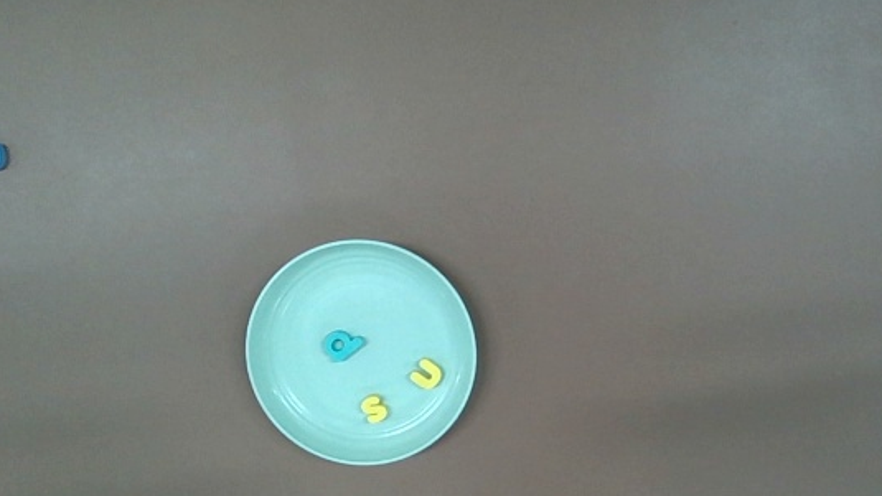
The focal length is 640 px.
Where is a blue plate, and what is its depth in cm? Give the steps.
Location: (361, 343)
Edges: (246, 352), (475, 352)
Span in the image = 475 - 246 = 229 px
Actual span ≈ 19.9 cm
Depth = focal length * actual span / span in the image = 640 * 19.9 / 229 = 55.6 cm
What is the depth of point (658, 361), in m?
0.573
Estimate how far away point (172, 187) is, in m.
0.551
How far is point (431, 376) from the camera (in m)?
0.570
